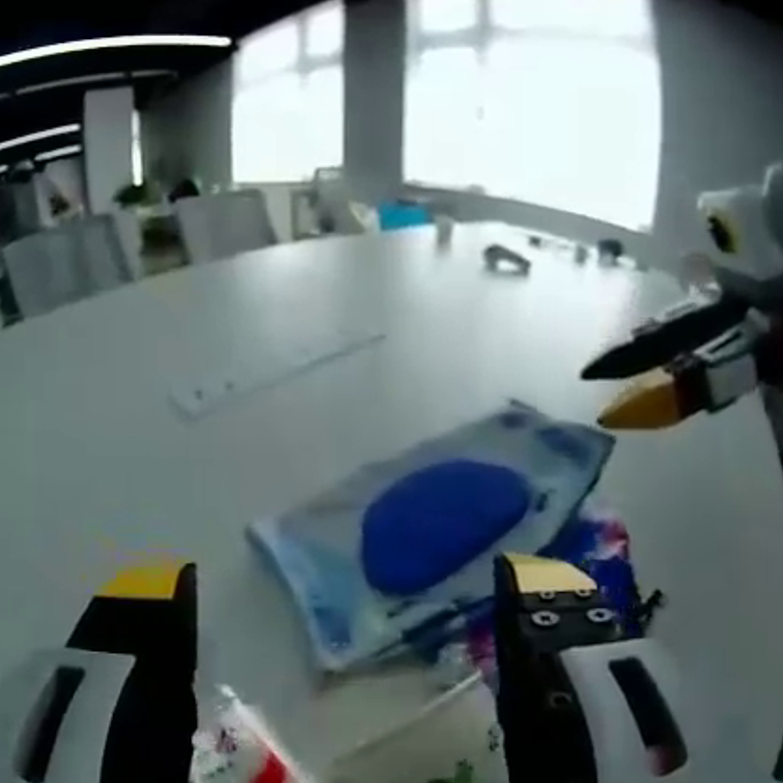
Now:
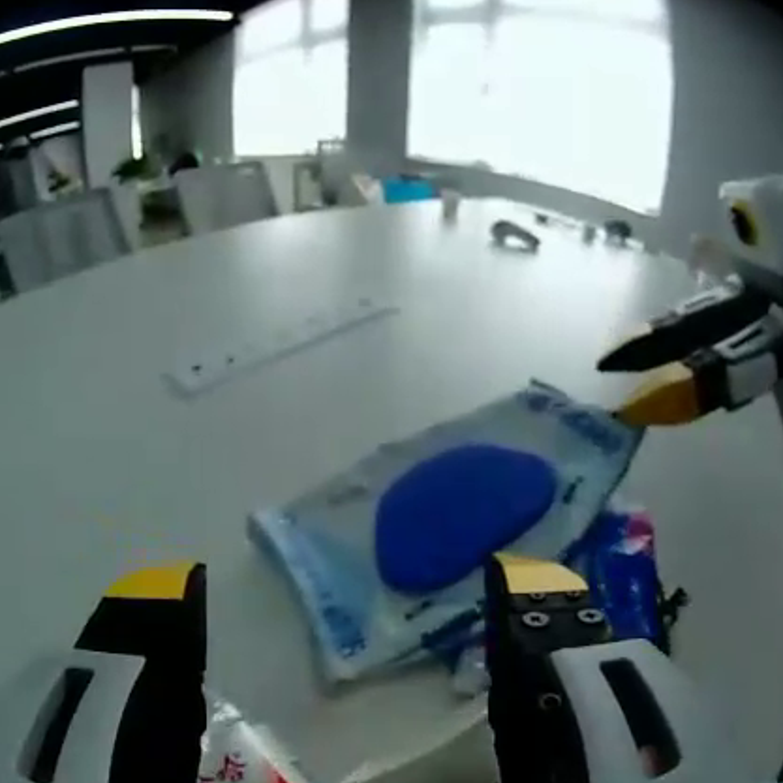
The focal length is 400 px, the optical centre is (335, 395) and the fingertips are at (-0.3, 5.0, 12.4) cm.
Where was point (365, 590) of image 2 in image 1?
[352, 592]
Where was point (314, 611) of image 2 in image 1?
[305, 610]
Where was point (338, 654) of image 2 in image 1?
[327, 648]
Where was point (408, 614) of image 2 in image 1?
[390, 613]
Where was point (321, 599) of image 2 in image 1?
[311, 600]
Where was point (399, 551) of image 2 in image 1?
[383, 557]
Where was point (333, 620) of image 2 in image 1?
[322, 619]
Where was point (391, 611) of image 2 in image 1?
[377, 610]
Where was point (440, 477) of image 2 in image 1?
[422, 491]
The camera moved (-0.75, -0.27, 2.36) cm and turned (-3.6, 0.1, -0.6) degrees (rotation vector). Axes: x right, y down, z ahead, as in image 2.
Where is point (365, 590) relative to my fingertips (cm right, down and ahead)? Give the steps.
Match in image 1: (352, 592)
Lens distortion: large, but it has little effect on this depth
Corrected for the turn = (352, 592) rotated by (3.6, -0.1, 0.6) degrees = (349, 562)
Shift in y = 562 - 590 = -28 px
Pixels from centre = 562 - 395 = 167 px
Depth = (focal length · move down - pixels from centre · move ahead) / shift = (400 · (-0.27) - 167 · 2.36) / (-28) = (-108 - 394.12) / (-28) = -502.12 / (-28) = 17.9 cm
Right of the camera ≈ 1.5 cm
Down from the camera ≈ 9.5 cm
Offset = (right, down, depth) - fingertips = (1.5, 9.5, 17.9) - (-0.3, 5.0, 12.4) = (1.8, 4.5, 5.5) cm
Is that point where the fingertips would close? no
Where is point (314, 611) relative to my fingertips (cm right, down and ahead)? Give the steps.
Match in image 1: (305, 610)
Lens distortion: large, but it has little effect on this depth
Corrected for the turn = (305, 610) rotated by (3.6, -0.1, 0.6) degrees = (303, 578)
Shift in y = 578 - 611 = -33 px
Pixels from centre = 578 - 395 = 183 px
Depth = (focal length · move down - pixels from centre · move ahead) / shift = (400 · (-0.27) - 183 · 2.36) / (-33) = (-108 - 431.88) / (-33) = -539.88 / (-33) = 16.4 cm
Right of the camera ≈ -1.0 cm
Down from the camera ≈ 9.9 cm
Offset = (right, down, depth) - fingertips = (-1.0, 9.9, 16.4) - (-0.3, 5.0, 12.4) = (-0.7, 4.9, 4.0) cm
Is that point where the fingertips would close? no
